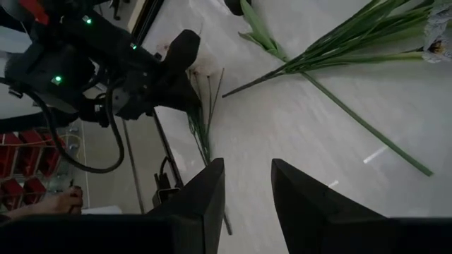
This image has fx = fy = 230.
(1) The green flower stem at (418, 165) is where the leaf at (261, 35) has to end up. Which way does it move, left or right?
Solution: right
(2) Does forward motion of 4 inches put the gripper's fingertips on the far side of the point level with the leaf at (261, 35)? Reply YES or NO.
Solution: NO.
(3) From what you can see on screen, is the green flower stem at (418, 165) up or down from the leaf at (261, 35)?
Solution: down
